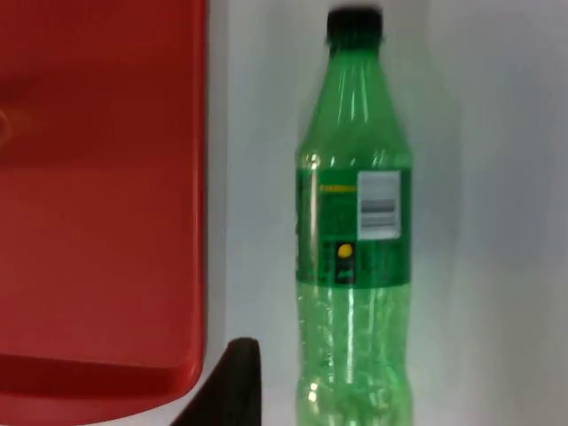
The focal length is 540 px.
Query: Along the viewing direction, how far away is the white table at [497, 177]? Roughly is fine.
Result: 31 centimetres
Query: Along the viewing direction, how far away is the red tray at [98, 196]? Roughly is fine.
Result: 36 centimetres
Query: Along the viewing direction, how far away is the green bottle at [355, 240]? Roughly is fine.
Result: 27 centimetres
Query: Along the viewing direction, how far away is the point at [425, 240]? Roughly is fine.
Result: 32 centimetres
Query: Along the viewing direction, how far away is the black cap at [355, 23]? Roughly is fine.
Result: 29 centimetres
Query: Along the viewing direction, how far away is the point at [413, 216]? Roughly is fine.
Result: 32 centimetres
